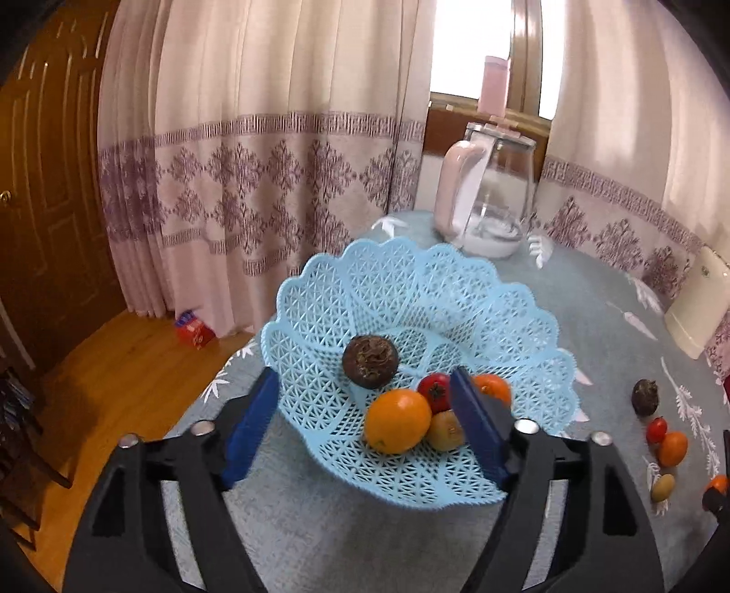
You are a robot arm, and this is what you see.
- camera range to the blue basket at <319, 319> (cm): 20.8
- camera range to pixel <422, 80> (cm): 45.5
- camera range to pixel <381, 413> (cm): 14.5
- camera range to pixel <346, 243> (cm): 67.2
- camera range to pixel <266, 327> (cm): 15.3
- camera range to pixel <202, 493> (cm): 4.5
